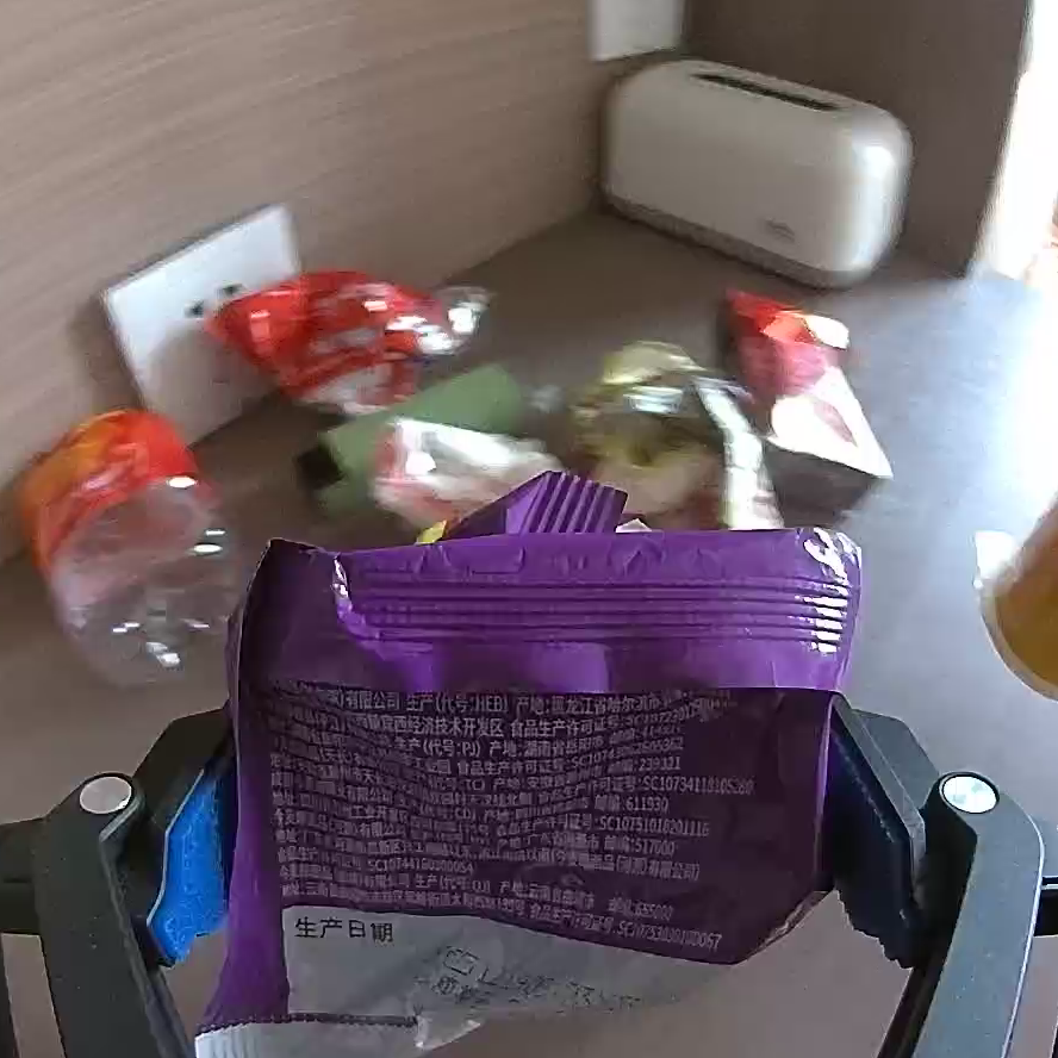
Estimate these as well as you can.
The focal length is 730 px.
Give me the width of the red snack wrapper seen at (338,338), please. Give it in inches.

2.2 inches, roughly.

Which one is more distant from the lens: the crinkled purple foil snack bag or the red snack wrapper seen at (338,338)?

The red snack wrapper is further away.

